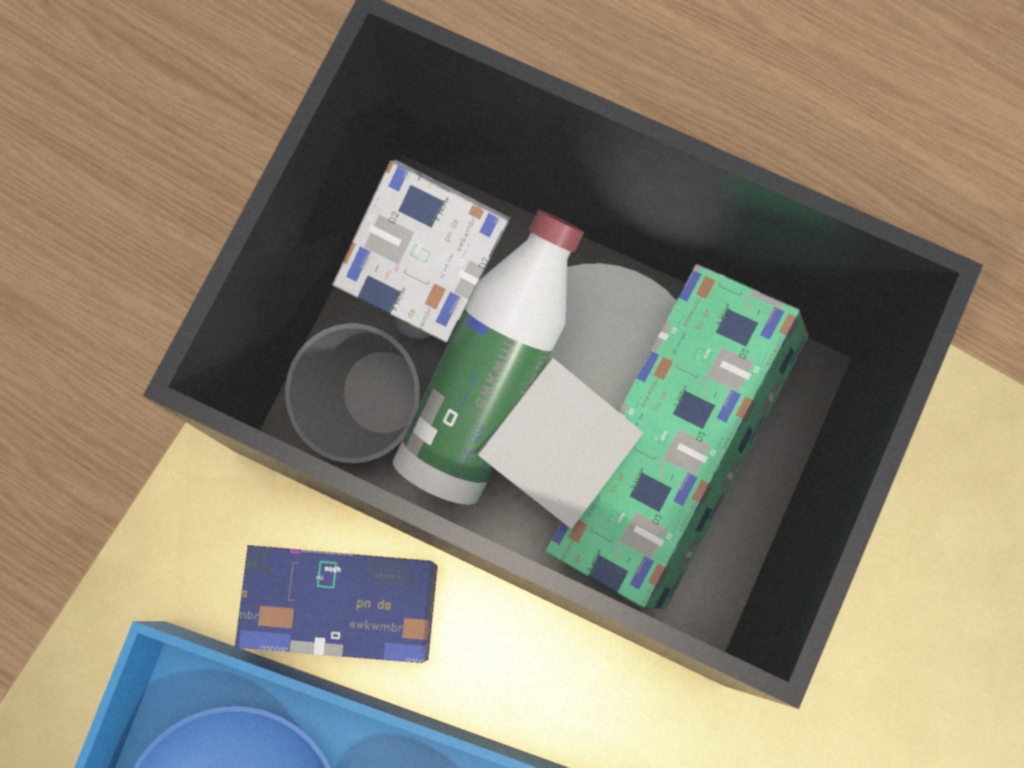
Find which of the box at (420, 250) and the point at (614, 678) lies farther from the camera.
I think the point at (614, 678).
How far is the bottle at (489, 363) from where the picture was taken?
It's 70.9 cm away.
Can you estimate how far the bottle at (489, 363) is from the box at (420, 250)?
approx 7.8 cm
What is the distance between the tile at (560, 443) and the point at (413, 564), measured point to point?
Around 13.3 cm.
does the point at (272, 133) sit further than 200 cm away from the lens
Yes or no?
No.
Which lies at a shorter distance from the camera: the point at (731, 313) or the point at (856, 131)?
the point at (731, 313)
